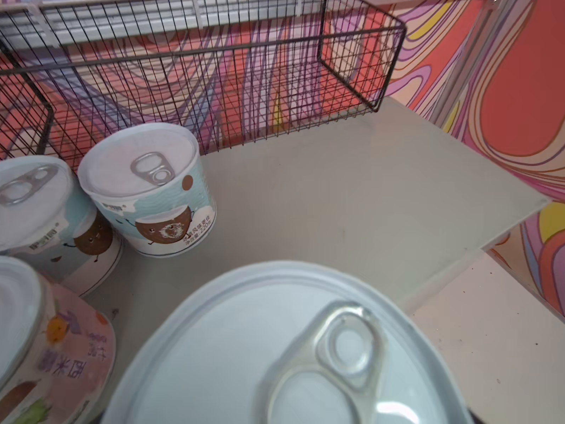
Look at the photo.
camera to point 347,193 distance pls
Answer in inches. Approximately 8.8 in.
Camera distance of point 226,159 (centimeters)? It's about 25.2 cm away.
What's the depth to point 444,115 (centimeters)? Point 444,115 sits about 63.3 cm away.
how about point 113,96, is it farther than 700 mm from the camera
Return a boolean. false
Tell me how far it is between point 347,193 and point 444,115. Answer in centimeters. About 59.9 cm, straight-line.
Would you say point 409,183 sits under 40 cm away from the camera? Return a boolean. true
